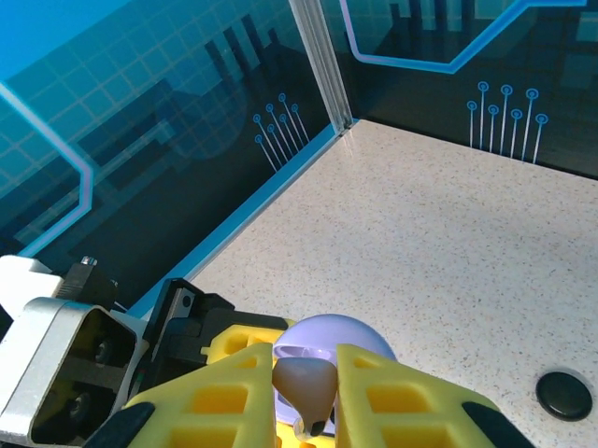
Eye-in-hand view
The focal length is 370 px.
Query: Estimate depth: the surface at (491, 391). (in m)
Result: 0.422 m.
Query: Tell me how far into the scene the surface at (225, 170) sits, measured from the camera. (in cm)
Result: 75.0 cm.
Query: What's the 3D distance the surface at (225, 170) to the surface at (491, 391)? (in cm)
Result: 58.6 cm.
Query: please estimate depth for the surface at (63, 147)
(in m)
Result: 0.545 m.
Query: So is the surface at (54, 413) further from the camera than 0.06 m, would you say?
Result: Yes.
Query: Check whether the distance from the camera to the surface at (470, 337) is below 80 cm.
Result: Yes.
